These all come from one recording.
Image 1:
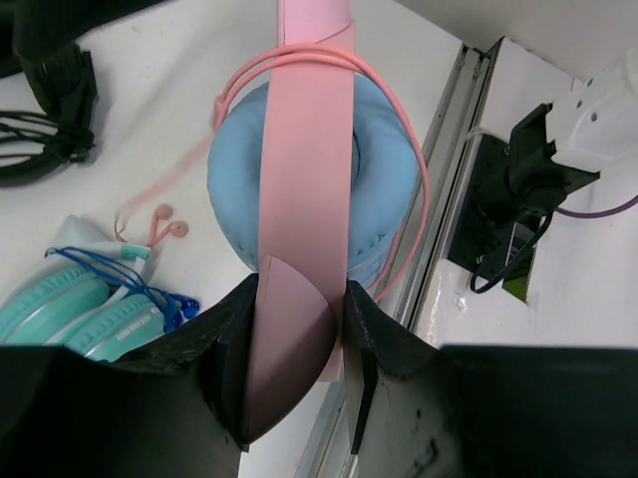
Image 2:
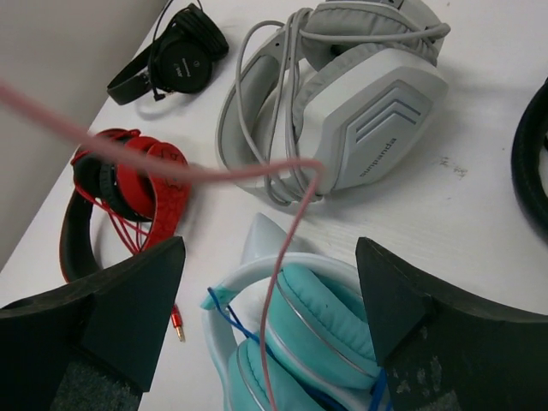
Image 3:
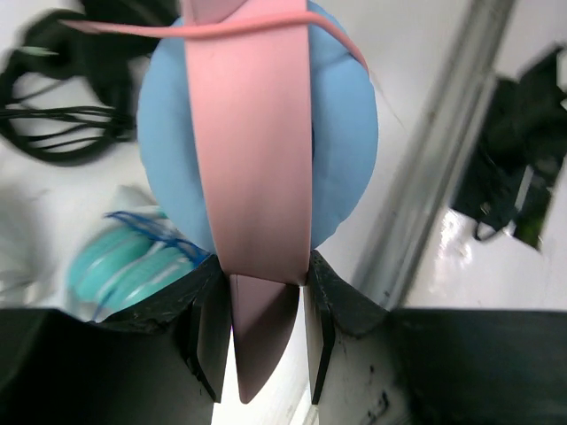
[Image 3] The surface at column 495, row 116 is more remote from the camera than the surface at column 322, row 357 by 366mm.
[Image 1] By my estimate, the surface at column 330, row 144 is 125mm from the camera.
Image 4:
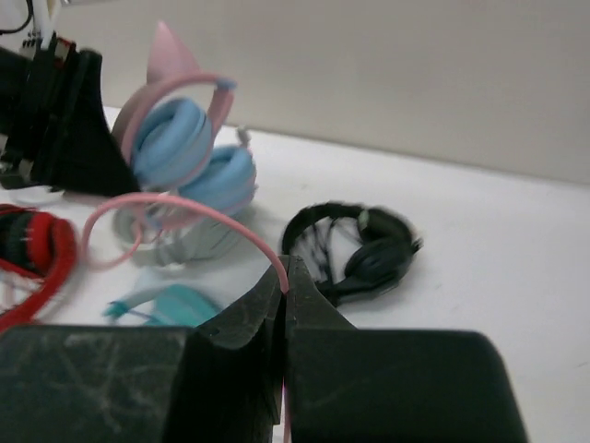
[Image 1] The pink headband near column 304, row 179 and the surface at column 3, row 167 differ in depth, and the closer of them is the pink headband near column 304, row 179.
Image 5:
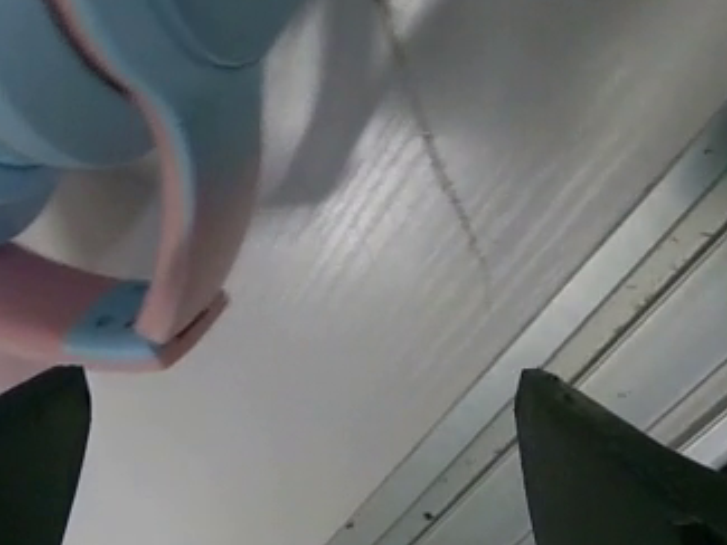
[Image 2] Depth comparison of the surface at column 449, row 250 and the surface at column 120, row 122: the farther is the surface at column 120, row 122.
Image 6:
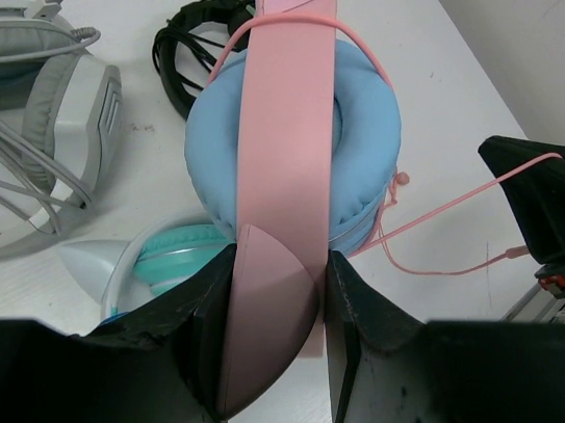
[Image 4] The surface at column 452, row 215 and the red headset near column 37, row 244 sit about 599mm from each other.
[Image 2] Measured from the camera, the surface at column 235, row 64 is 433mm away.
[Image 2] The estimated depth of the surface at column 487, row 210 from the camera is 232mm.
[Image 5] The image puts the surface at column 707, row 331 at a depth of 191mm.
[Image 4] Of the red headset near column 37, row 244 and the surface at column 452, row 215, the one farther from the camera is the surface at column 452, row 215.
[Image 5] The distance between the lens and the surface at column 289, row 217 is 205mm.
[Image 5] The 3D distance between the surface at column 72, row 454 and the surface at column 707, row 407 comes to 139mm.
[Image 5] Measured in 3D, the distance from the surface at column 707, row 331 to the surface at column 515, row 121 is 64mm.
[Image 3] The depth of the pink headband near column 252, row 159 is 84mm.
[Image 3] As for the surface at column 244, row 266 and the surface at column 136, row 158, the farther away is the surface at column 136, row 158.
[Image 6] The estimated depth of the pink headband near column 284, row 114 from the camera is 124mm.
